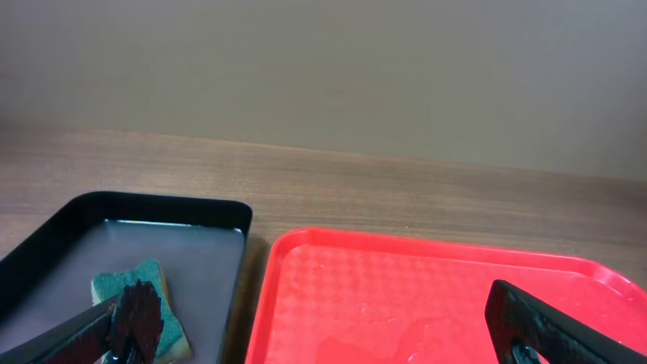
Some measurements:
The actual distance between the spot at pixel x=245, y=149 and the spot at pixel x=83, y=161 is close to 242 mm.
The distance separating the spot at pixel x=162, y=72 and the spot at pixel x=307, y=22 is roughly 257 mm.
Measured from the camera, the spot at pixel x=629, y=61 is 567 mm away.
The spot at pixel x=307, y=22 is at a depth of 519 mm.
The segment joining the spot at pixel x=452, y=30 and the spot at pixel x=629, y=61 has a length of 326 mm.
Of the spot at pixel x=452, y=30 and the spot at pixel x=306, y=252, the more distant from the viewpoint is the spot at pixel x=452, y=30.
